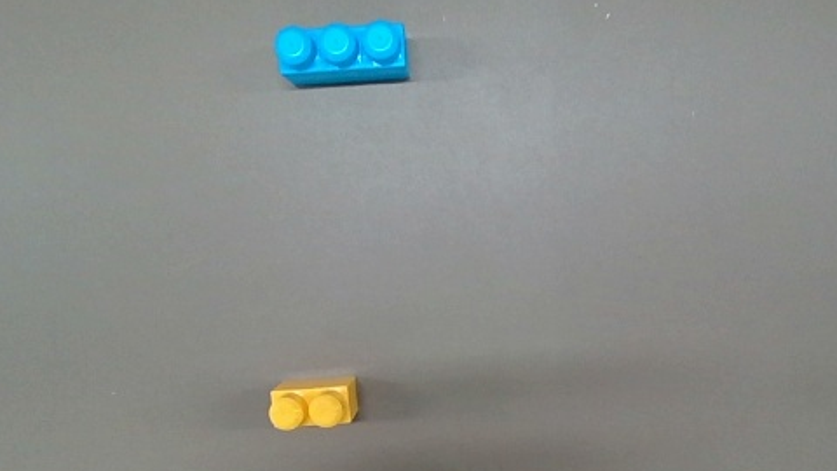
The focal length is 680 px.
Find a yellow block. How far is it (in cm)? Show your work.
Location: (326, 402)
Edge pixels: (270, 406), (355, 401)
Span in the image = sqrt((355 - 270)^2 + (406 - 401)^2) = 85 px
Actual span: about 6.7 cm
Distance = focal length * actual span / span in the image = 680 * 6.7 / 85 = 53.6 cm
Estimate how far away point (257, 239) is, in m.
0.558
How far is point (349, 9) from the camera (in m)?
0.528
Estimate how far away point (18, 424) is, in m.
0.585
